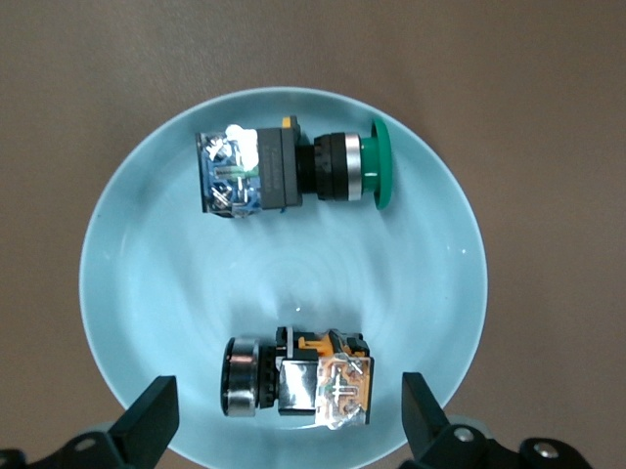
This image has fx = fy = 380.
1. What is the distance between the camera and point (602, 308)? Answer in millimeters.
196 millimeters
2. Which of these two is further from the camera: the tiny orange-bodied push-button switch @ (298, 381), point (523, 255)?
point (523, 255)
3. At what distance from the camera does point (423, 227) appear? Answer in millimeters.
184 millimeters
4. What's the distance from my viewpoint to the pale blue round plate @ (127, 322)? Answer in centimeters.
19 centimeters
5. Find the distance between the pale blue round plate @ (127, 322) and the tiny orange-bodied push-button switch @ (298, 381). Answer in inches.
4 inches
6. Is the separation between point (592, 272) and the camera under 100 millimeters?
no
